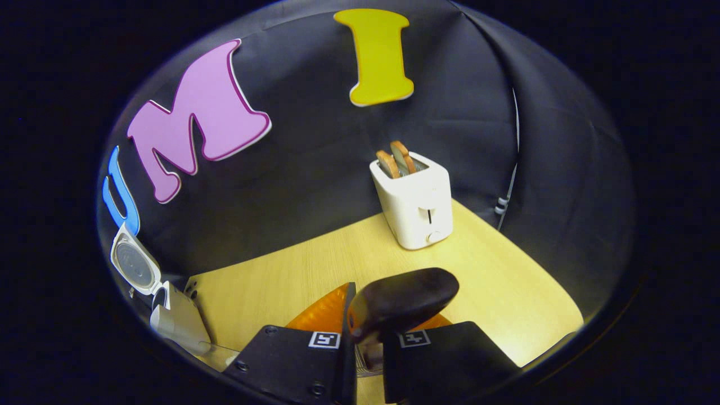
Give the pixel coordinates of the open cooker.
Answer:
[171,318]

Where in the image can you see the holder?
[365, 365]

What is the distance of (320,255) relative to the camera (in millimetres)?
433

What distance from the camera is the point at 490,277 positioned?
0.236 meters

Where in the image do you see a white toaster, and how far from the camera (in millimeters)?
(416, 208), 294 millimeters

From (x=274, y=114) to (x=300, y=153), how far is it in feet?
0.357

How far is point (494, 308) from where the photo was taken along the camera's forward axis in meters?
0.183

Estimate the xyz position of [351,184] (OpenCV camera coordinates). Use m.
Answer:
(-0.022, -0.064, 0.429)

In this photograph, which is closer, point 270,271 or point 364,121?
point 364,121

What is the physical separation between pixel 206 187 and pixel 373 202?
41.9 centimetres

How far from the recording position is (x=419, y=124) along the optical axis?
0.382 m

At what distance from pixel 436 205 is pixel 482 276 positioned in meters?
0.172

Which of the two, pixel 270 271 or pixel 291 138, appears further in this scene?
pixel 270 271

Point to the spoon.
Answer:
(402, 304)

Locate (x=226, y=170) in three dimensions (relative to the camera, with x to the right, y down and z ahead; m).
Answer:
(-0.271, -0.086, 0.283)

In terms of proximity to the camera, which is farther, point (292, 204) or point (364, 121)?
point (292, 204)

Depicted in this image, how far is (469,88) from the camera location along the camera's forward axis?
300mm

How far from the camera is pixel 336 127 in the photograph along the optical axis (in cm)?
33.1

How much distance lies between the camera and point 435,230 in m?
0.323

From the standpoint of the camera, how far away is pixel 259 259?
0.481 m

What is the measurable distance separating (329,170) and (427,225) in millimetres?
242
